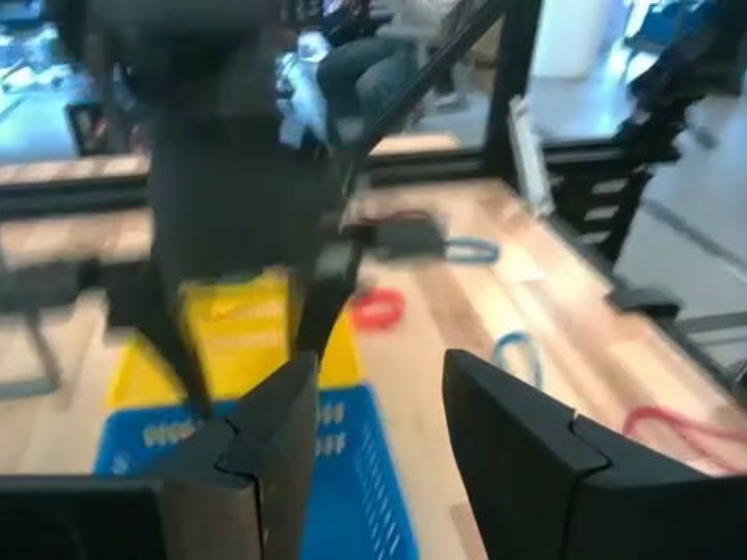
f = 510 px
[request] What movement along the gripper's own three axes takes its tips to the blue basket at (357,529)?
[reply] 0.1 centimetres left; 17.3 centimetres down; 12.4 centimetres forward.
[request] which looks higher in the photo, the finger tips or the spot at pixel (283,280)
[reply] The spot at pixel (283,280).
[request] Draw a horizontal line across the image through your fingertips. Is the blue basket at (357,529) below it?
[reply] Yes.
